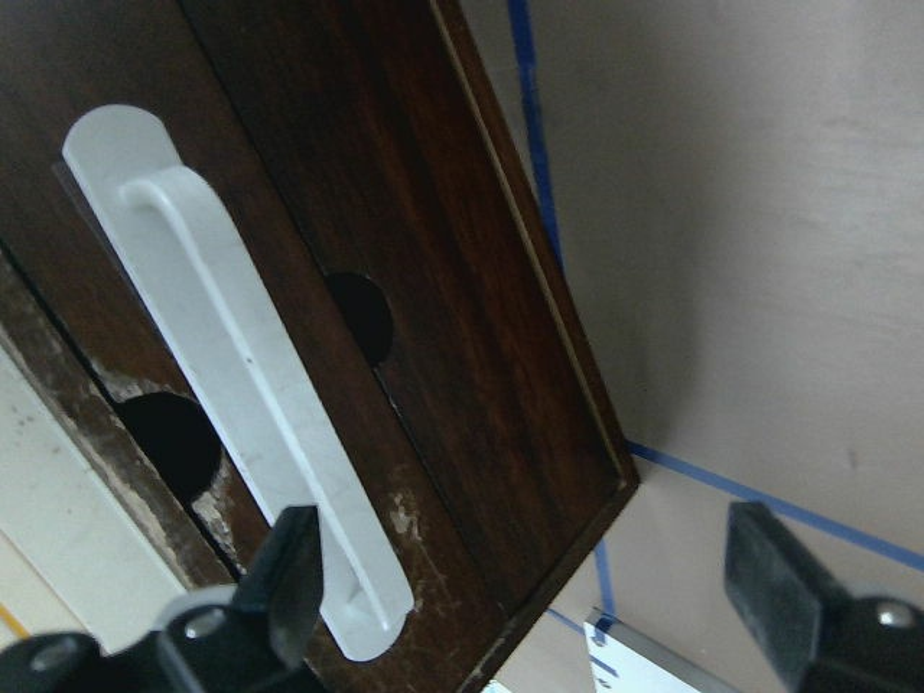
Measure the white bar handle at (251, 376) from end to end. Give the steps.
Actual size ≈ 18.5 cm
Edges: (101, 107), (396, 636)
Size in pixels = √((396 - 101)² + (636 - 107)²) = 606 px
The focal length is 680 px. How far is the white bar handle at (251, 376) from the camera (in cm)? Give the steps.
Distance from the camera = focal length · actual size / size in pixels = 680 · 18.5 / 606 = 20.8 cm
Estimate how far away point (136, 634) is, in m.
0.204
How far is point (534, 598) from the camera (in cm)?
31.3
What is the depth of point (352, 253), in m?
0.245
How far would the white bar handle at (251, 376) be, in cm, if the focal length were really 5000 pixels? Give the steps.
Distance from the camera = focal length · actual size / size in pixels = 5000 · 18.5 / 606 = 152.6 cm
